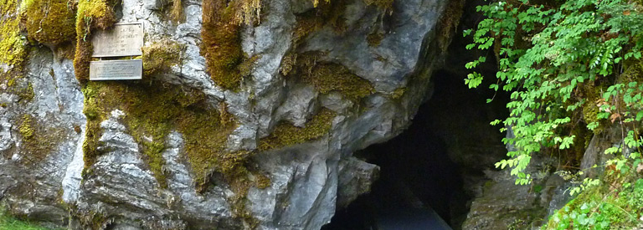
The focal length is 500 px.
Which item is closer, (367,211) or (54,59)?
(54,59)

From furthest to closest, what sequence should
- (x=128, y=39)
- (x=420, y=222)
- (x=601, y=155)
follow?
1. (x=420, y=222)
2. (x=128, y=39)
3. (x=601, y=155)

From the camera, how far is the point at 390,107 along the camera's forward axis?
252 inches

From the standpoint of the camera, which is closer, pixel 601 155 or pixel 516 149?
pixel 601 155

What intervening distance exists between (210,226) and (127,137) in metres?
1.56

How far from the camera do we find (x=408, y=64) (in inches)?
234

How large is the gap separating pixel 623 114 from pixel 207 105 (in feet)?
13.3

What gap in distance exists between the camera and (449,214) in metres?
9.33

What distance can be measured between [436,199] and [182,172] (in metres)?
5.55

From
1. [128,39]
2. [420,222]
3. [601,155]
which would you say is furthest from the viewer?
[420,222]

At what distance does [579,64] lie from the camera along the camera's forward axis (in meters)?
4.44

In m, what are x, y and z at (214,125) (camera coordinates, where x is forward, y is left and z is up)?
(5.82, 1.26, -0.12)

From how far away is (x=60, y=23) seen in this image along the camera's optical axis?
583cm

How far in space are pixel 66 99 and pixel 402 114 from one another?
14.0 ft

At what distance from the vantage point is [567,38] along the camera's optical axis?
4162mm

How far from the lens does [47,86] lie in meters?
6.09

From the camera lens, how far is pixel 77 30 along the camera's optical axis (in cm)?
565

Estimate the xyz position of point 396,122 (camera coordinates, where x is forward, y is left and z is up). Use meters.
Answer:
(6.64, -0.97, -0.10)

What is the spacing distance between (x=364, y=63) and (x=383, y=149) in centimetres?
417

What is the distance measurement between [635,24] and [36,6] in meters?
6.24

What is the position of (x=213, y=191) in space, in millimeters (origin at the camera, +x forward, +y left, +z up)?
(6114, 1333, -941)

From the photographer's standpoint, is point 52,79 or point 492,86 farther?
point 52,79

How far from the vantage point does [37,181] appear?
6268 mm
